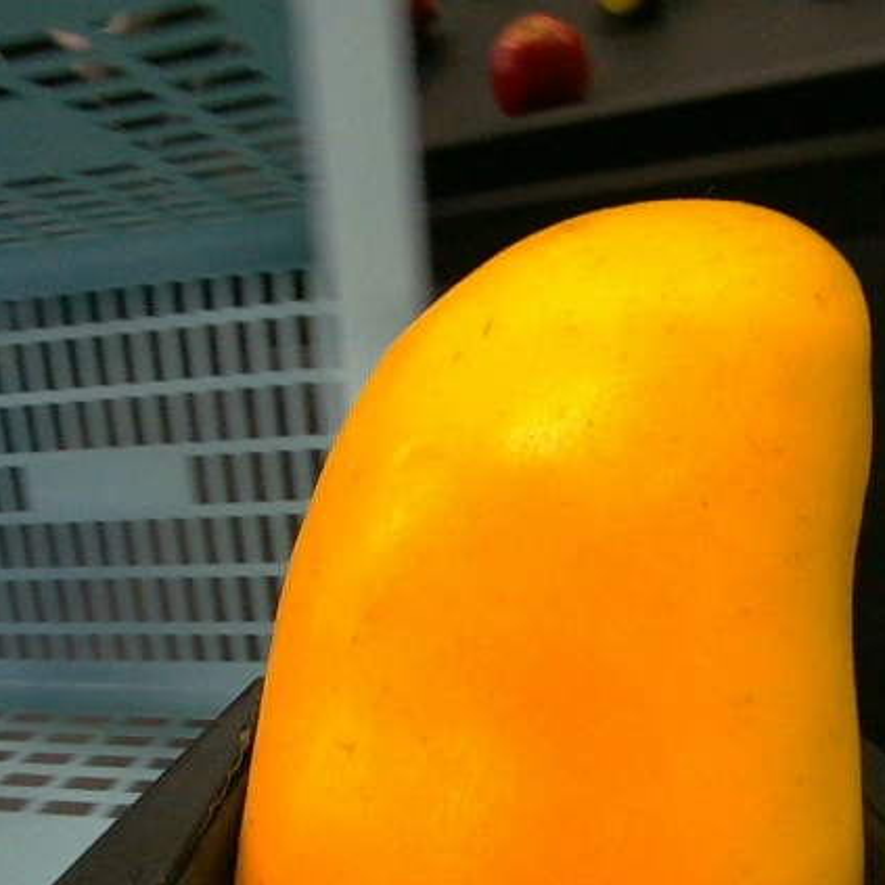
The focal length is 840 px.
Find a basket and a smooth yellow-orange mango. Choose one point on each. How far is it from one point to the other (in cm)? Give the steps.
Basket: pixel (72, 419), depth ≈ 36.7 cm
Smooth yellow-orange mango: pixel (574, 626), depth ≈ 6.5 cm
Gap in the image plane ≈ 17.6 cm
Depth gap = 36.7 - 6.5 = 30.2 cm
Total distance = √(gap in the image plane² + depth gap²) = √(17.6² + 30.2²) = 35.0 cm
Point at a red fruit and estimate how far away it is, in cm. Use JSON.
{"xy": [536, 61], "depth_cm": 74.9}
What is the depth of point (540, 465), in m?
0.066
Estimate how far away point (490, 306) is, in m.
0.074
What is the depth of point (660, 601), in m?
0.064
